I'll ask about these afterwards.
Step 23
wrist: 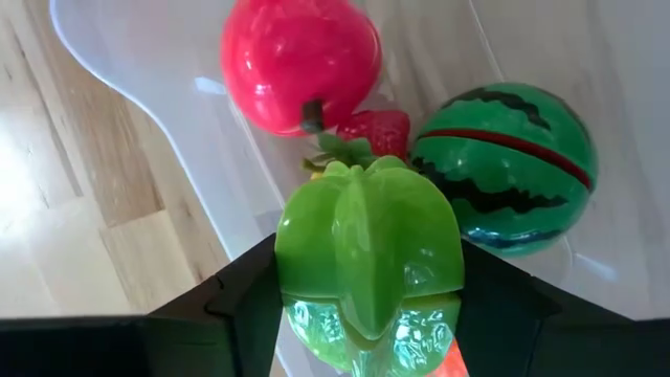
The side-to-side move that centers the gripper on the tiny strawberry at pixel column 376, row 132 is 0.5 centimetres right.
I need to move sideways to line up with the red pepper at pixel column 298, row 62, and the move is 2.3 centimetres left.
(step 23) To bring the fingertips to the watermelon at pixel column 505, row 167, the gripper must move 4.6 centimetres right, 2.5 centimetres up and 1.2 centimetres forward.
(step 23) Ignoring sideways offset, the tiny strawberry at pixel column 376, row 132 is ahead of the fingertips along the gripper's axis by 3.7 centimetres.
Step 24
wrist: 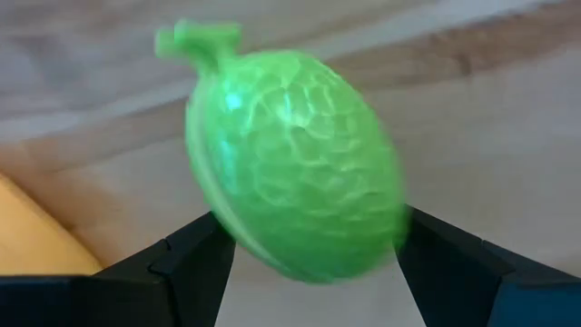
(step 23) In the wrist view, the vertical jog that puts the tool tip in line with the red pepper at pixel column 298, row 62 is 5.7 centimetres up.
